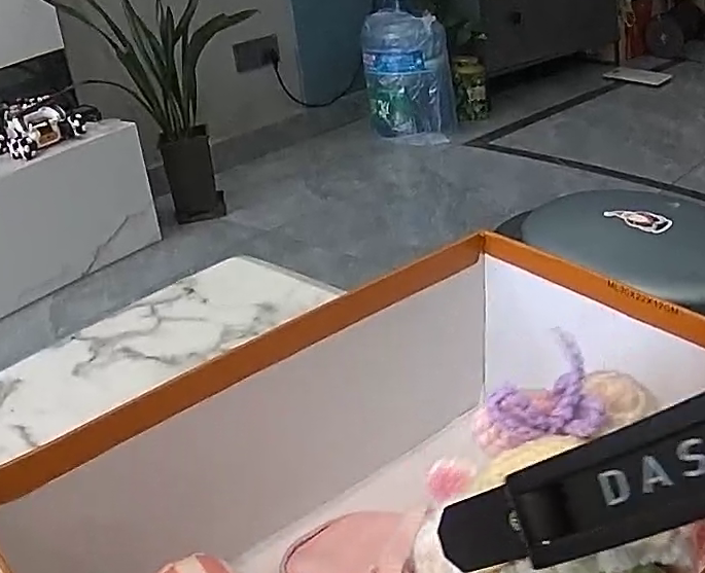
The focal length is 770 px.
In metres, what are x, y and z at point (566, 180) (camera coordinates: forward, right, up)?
(1.940, 0.556, 0.286)

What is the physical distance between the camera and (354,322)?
0.36m

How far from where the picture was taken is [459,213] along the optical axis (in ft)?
5.87

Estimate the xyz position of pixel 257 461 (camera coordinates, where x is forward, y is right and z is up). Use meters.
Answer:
(0.341, -0.043, -0.079)

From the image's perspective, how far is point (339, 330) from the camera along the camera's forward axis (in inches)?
13.92

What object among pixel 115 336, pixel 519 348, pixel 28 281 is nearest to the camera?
pixel 519 348

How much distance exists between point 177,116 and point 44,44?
37.6 centimetres

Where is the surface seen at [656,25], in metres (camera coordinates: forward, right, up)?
(3.384, 1.485, 1.301)

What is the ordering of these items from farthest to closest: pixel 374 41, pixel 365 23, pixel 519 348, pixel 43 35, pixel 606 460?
pixel 365 23 → pixel 374 41 → pixel 43 35 → pixel 519 348 → pixel 606 460

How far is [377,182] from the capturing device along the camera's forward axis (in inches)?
78.96

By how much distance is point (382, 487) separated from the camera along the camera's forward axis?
393mm

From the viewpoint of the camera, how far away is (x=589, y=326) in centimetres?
36.7

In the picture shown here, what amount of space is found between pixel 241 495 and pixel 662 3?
181.42 inches

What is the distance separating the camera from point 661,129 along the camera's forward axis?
2.34 meters

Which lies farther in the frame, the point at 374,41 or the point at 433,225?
the point at 374,41

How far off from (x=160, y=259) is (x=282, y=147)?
0.76m

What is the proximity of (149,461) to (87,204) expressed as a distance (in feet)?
4.67

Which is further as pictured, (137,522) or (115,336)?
(115,336)

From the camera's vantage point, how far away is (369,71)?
2260 mm

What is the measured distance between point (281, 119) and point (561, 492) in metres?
2.28

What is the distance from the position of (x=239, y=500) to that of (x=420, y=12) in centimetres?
213.1

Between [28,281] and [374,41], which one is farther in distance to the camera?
[374,41]

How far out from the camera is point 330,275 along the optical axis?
60.89 inches
